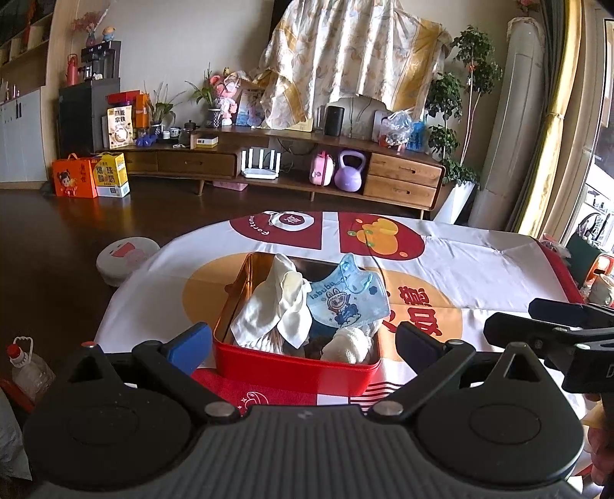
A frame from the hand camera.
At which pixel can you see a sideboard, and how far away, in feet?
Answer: (185, 165), 6 ft
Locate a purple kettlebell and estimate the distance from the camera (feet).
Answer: (349, 171), 6 ft
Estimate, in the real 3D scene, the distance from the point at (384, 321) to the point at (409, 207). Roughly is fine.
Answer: 5 ft
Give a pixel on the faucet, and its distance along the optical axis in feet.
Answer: I can't answer that: there isn't a faucet in the photo.
